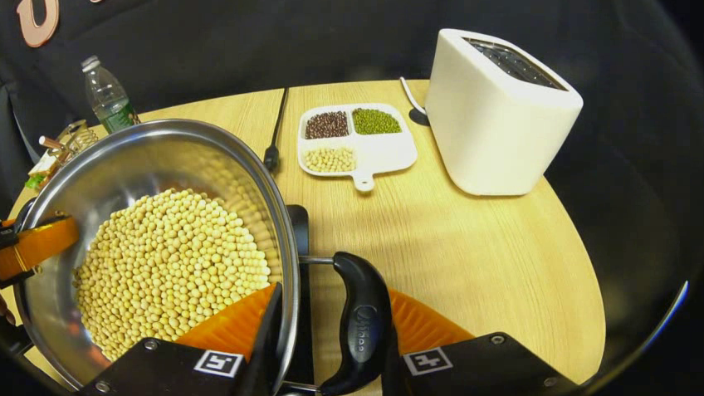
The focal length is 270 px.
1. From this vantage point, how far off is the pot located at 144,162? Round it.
~19 cm.
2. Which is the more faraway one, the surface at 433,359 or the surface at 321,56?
The surface at 321,56.
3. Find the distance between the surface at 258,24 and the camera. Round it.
~40 cm.
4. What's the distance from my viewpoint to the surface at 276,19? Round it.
~39 cm.
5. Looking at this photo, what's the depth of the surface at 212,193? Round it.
~21 cm.
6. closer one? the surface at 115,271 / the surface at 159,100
The surface at 115,271.
